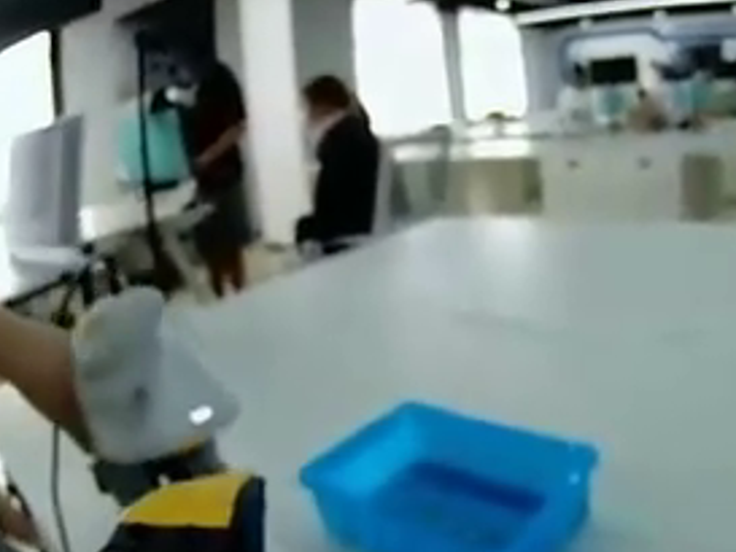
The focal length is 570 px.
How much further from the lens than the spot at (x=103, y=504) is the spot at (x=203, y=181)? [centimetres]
205.8 centimetres
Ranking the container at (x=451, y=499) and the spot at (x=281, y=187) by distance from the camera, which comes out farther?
The spot at (x=281, y=187)
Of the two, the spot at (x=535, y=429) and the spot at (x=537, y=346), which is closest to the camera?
The spot at (x=535, y=429)
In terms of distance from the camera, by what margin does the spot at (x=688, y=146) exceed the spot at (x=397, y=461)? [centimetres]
194.7 centimetres
